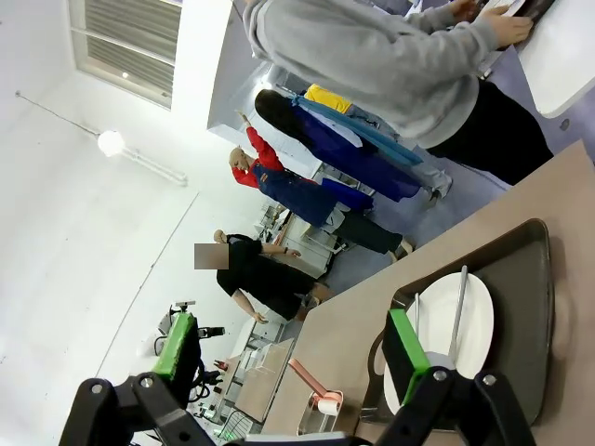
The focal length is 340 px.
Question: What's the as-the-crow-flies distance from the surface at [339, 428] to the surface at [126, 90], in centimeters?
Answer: About 499.3 centimeters apart.

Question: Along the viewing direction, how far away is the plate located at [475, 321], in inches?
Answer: I'd say 16.9 inches.

